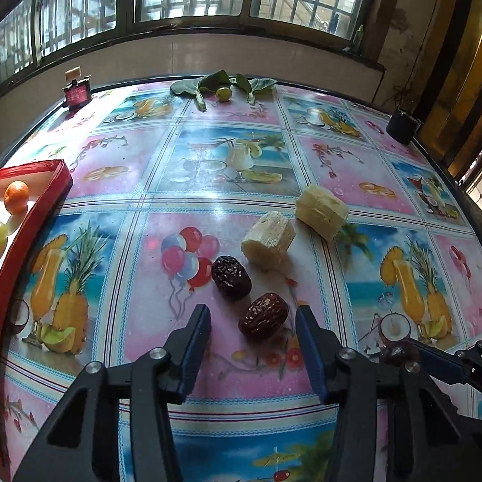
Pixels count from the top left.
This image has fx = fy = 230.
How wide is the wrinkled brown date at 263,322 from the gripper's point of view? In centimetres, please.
~3.0 centimetres

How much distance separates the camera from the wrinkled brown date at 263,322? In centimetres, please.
~11.7 centimetres

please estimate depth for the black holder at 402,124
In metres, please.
~0.314 metres

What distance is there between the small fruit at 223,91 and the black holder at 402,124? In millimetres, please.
~329 millimetres

